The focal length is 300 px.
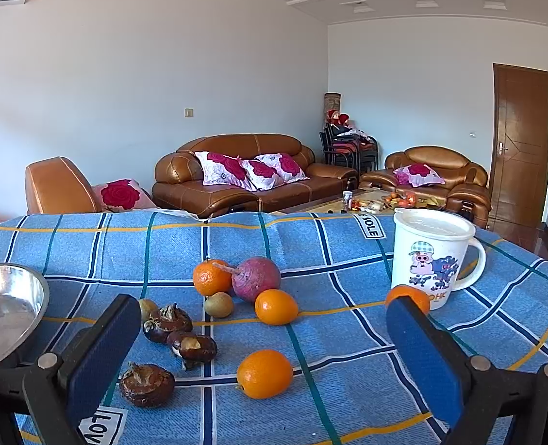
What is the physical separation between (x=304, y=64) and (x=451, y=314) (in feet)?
14.046

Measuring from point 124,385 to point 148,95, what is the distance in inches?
108.48

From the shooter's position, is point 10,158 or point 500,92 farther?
point 500,92

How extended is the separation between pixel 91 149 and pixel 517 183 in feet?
15.895

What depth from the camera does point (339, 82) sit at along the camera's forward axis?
13.801 feet

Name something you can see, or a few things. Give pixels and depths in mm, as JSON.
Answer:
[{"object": "dimpled mandarin", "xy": [212, 276], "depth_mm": 312}, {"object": "white lidded plastic mug", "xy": [429, 261], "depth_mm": 277}, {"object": "small dull green-brown fruit", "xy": [219, 304], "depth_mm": 285}, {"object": "smooth oval orange", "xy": [264, 373], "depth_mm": 190}, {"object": "blue woven cloth", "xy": [357, 363], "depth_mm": 224}, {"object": "round purple-red fruit", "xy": [257, 278], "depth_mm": 299}]

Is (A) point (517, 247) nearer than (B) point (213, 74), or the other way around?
(A) point (517, 247)

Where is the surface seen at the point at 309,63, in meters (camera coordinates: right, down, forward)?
(0.550, -2.344, 3.948)

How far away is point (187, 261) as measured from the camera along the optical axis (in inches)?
14.22

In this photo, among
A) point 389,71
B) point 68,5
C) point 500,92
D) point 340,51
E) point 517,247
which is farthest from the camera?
point 340,51

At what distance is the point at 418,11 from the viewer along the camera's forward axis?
304.9cm

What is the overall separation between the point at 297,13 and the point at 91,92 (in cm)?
312.3

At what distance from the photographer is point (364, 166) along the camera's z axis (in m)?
3.865

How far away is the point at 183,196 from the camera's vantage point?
7.363ft

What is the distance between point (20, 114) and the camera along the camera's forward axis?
1559 millimetres

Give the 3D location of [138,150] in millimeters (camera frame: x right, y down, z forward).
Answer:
(-1225, -643, 2442)

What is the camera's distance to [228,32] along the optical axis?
2.828m

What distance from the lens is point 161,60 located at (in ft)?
7.797
